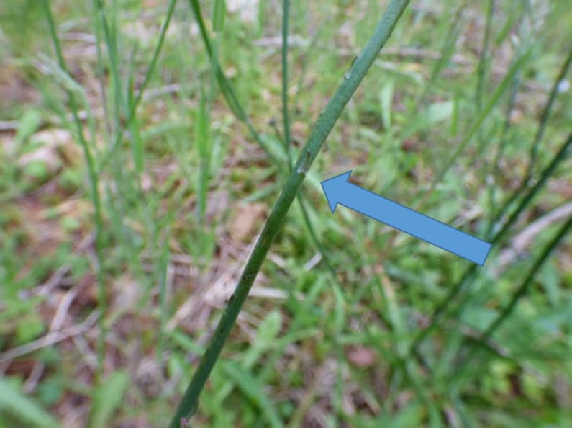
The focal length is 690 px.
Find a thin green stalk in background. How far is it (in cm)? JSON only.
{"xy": [480, 118], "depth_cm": 39.8}
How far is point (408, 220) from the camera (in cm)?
24.6
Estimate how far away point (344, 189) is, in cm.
25.6
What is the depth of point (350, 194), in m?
0.25
